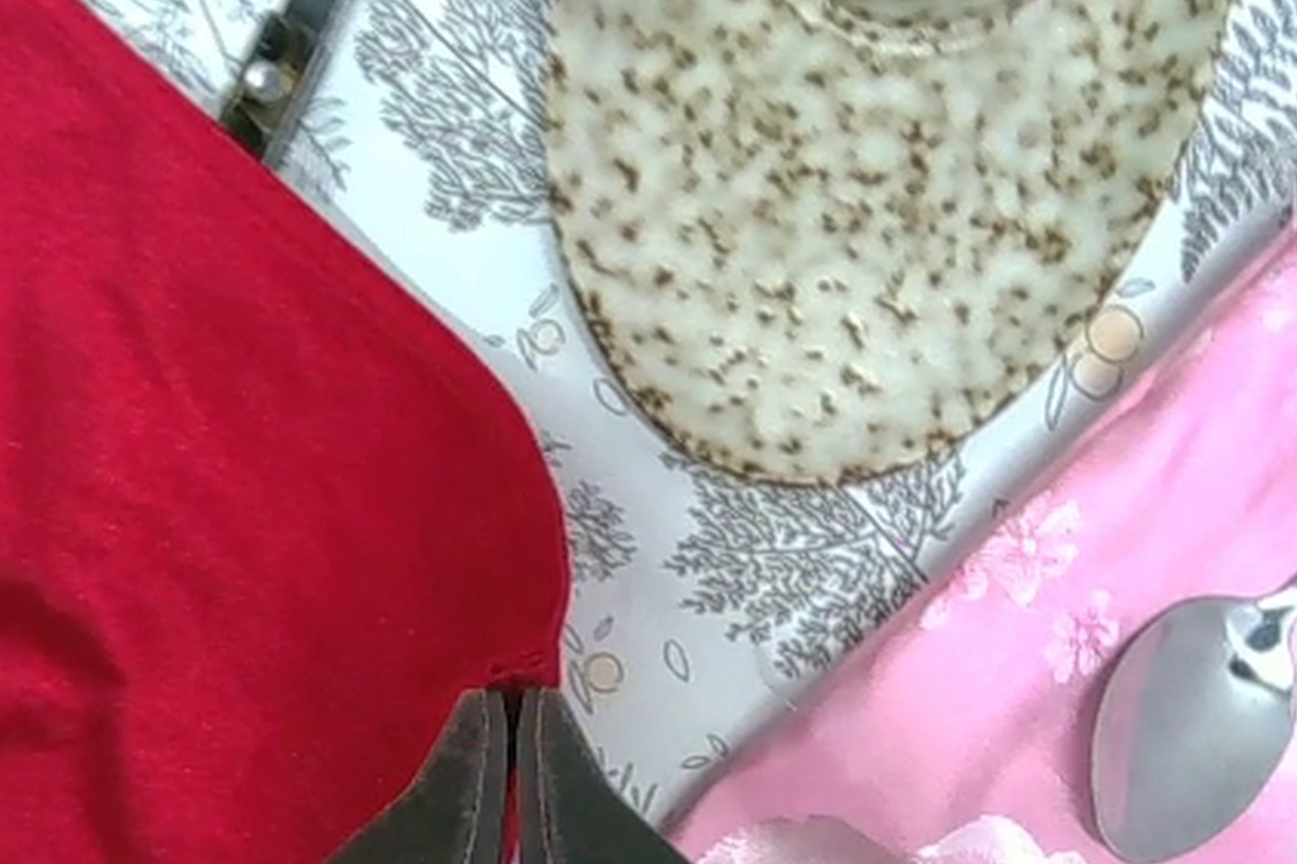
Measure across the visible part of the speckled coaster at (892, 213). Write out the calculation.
Real size: about 11.3 cm
Opposite edges: (550, 204), (1192, 133)
Size in pixels = sqrt((1192 - 550)^2 + (204 - 133)^2) = 646 px
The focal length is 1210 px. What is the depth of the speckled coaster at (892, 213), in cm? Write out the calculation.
Depth = focal length * real size / size in pixels = 1210 * 11.3 / 646 = 21.2 cm
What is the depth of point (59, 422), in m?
0.220
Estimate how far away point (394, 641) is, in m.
0.217
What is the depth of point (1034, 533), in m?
0.211
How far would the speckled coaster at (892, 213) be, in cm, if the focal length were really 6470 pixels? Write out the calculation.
Depth = focal length * real size / size in pixels = 6470 * 11.3 / 646 = 113.2 cm
